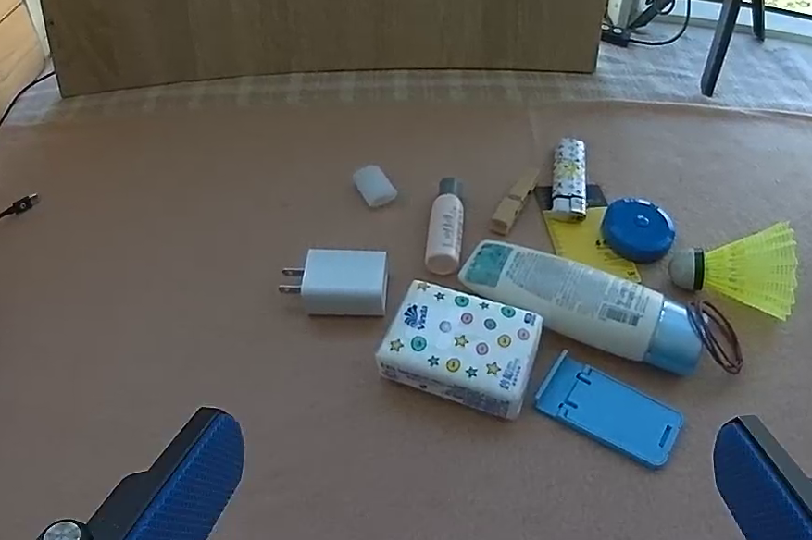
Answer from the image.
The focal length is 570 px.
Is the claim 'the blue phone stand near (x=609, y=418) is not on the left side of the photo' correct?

yes

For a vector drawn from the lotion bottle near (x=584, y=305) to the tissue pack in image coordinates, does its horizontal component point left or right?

left

